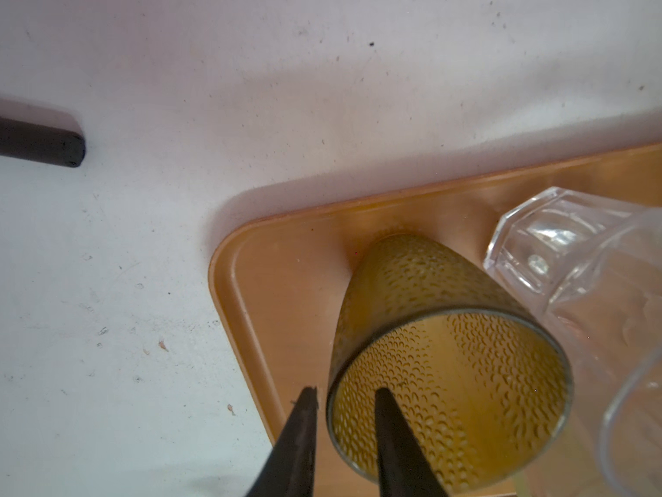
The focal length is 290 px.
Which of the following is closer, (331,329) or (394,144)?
(394,144)

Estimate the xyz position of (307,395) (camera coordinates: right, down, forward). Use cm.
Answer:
(-0.7, 4.2, 9.0)

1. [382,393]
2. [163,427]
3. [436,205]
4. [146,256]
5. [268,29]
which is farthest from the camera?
[163,427]

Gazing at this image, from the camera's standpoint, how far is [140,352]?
0.19 meters

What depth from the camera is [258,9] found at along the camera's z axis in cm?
11.4

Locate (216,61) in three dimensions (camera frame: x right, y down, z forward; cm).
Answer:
(-4.7, -7.2, 12.2)

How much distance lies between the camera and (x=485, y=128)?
127 mm

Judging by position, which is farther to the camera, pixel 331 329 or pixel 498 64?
pixel 331 329

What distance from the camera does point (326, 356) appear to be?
184 mm

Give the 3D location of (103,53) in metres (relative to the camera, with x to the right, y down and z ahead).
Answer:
(-0.093, -0.075, 0.123)

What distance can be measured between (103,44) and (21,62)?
3.6 centimetres

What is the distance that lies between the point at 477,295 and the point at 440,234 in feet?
0.23

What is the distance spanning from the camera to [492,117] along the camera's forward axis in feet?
0.41

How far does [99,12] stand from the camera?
0.12 metres

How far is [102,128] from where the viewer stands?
0.13 meters

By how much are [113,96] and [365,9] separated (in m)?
0.11

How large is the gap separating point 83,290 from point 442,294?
0.629 feet

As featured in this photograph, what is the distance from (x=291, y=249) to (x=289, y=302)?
3.2 centimetres

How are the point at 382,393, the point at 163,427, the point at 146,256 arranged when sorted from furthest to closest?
1. the point at 163,427
2. the point at 146,256
3. the point at 382,393

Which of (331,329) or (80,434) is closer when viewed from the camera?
(331,329)

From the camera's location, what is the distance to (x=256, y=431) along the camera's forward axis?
0.717 ft

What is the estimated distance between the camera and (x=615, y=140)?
0.13 meters

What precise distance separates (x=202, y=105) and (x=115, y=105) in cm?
3.8
